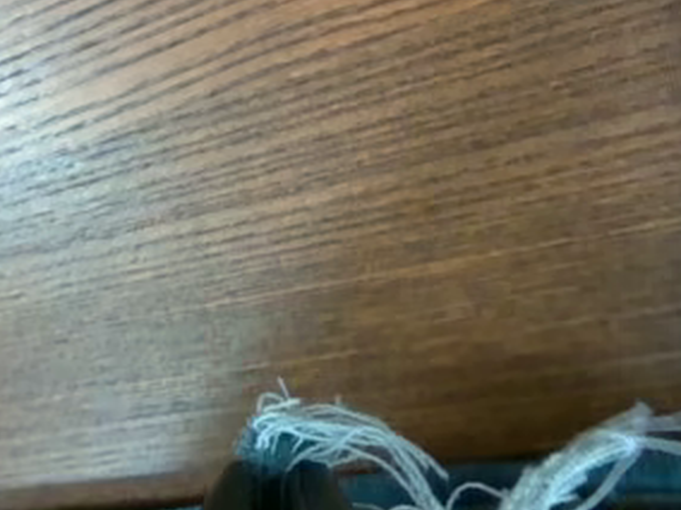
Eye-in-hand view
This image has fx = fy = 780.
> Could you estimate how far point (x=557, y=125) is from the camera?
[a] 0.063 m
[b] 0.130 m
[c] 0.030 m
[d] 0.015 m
b
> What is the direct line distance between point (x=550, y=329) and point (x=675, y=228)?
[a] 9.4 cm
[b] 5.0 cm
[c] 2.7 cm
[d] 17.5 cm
c
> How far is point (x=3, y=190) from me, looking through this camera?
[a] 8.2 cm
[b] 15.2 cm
b
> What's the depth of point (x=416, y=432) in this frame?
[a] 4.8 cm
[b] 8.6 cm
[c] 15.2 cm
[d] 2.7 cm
c
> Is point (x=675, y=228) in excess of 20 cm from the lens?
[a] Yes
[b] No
b
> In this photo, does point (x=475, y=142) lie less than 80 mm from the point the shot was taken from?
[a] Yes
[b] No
b
